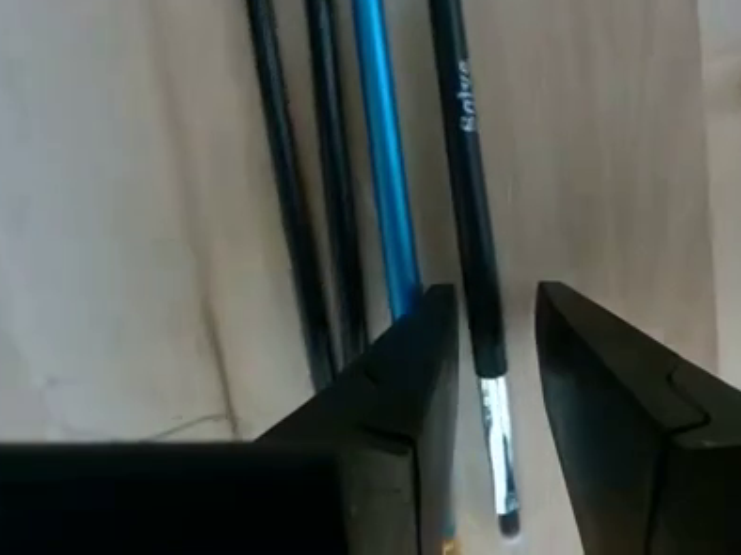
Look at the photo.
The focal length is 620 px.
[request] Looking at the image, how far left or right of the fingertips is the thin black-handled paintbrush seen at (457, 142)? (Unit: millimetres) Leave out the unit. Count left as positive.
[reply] +9
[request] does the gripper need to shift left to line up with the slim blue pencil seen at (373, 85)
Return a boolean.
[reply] true
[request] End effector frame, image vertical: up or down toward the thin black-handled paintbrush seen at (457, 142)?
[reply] up
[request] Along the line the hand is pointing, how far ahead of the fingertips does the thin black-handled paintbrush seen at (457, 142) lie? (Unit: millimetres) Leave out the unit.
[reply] 6
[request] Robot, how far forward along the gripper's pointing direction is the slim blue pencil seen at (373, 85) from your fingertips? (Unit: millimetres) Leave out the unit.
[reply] 8
